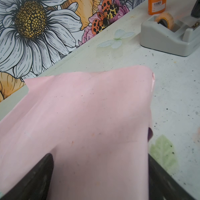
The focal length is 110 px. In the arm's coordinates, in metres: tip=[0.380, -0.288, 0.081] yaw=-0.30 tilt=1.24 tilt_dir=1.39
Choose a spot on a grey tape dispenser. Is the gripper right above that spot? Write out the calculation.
Grey tape dispenser: pixel (170, 39)
Where the gripper would land: (96, 161)
Error right in the picture ~ 0.146 m
Error up in the picture ~ 0.202 m
Picture right, in the arm's axes = (cos(yaw), sin(yaw)) = (cos(-0.30), sin(-0.30)) = (0.955, -0.296)
Picture up, in the arm's axes = (-sin(yaw), cos(yaw)) = (0.296, 0.955)
Move = error right * picture right + error up * picture up = 0.146 * (0.955, -0.296) + 0.202 * (0.296, 0.955) = (0.199, 0.150) m
Goal = tip + move = (0.380, -0.288) + (0.199, 0.150) = (0.579, -0.138) m
Length of the move = sqrt(0.199**2 + 0.150**2) = 0.249 m
Lined up (within 0.02 m)? 0.249 >= 0.02, so no
